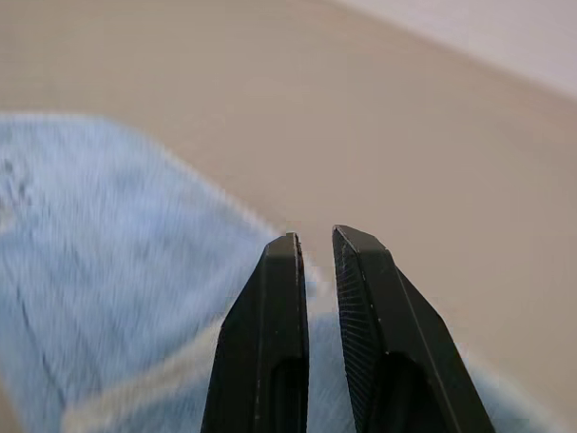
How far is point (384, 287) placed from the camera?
0.227 ft

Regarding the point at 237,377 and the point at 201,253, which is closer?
the point at 237,377

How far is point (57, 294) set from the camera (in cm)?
14.3

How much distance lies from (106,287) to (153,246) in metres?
0.030

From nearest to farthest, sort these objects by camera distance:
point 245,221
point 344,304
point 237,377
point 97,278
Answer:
point 237,377, point 344,304, point 97,278, point 245,221

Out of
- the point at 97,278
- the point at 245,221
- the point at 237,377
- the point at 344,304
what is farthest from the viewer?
the point at 245,221

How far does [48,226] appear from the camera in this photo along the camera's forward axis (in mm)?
168

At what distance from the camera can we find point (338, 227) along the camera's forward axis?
98mm

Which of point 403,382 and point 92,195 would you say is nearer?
point 403,382

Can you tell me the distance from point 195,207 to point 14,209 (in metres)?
0.084

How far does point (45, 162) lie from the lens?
203mm

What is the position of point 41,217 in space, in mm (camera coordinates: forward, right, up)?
(172, -116, 0)

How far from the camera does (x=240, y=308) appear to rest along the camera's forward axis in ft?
0.225

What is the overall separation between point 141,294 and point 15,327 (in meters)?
0.043

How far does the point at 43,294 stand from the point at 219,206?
0.095 metres

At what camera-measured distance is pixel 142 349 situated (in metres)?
0.130

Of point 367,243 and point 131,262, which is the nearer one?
point 367,243

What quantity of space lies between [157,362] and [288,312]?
0.082 metres

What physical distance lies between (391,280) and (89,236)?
147 millimetres

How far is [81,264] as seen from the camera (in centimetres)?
15.5

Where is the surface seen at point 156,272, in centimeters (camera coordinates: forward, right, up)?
(16.0, -5.7, -2.4)

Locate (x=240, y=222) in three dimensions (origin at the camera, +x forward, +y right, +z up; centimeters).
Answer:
(20.1, -2.5, -0.3)

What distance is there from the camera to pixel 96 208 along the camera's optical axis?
184 mm
